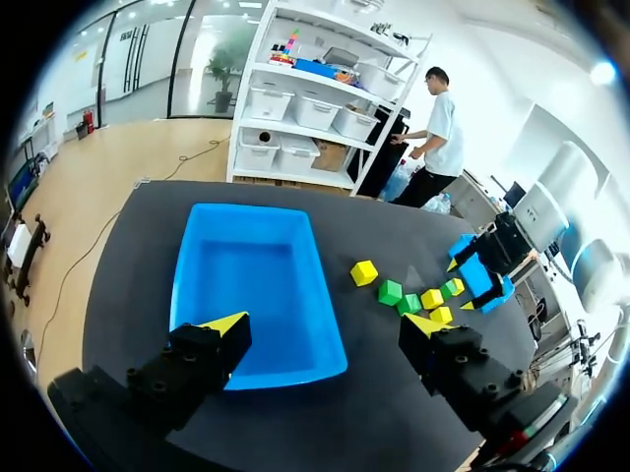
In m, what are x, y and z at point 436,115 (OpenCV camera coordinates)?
(0.720, -0.806, 1.015)

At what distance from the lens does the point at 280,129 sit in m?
1.227

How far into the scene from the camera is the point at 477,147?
90.29 inches

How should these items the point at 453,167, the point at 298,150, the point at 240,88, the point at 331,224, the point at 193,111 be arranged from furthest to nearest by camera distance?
1. the point at 193,111
2. the point at 298,150
3. the point at 453,167
4. the point at 240,88
5. the point at 331,224

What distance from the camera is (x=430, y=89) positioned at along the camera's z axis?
1.031 m

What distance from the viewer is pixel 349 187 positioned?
5.954 ft

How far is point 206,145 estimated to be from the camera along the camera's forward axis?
1777 millimetres

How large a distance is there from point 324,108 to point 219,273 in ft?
4.427

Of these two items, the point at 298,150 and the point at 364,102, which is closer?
the point at 298,150

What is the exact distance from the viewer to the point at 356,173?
1.887m

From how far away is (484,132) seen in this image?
2.143m

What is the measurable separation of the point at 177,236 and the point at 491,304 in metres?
0.695

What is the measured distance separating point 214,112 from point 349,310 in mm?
3223

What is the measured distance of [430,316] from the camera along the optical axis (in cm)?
34.5

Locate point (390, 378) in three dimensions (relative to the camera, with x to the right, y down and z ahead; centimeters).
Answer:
(9.6, 20.2, 24.4)

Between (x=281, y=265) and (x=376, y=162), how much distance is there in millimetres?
1751

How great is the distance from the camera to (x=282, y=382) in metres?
0.148

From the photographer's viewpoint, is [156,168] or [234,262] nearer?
[234,262]

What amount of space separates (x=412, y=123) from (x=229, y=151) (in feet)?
6.557

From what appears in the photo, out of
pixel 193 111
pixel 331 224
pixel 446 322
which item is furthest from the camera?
pixel 193 111

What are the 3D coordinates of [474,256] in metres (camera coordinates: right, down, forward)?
(0.400, 0.042, 0.446)

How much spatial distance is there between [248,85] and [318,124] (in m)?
0.575
